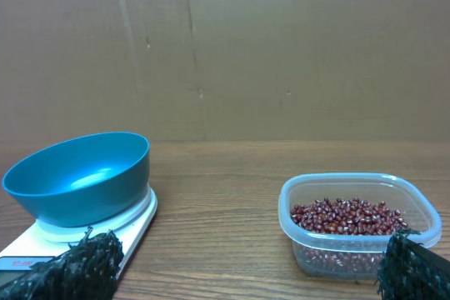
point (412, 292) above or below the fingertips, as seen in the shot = below
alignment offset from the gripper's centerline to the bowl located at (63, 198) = 20.6 cm to the left and 9.7 cm down
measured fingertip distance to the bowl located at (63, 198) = 28.1 cm
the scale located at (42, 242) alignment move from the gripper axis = 26.1 cm to the left and 16.9 cm down
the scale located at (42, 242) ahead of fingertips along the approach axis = 17.6 cm
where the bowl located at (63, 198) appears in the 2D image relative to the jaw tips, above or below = above
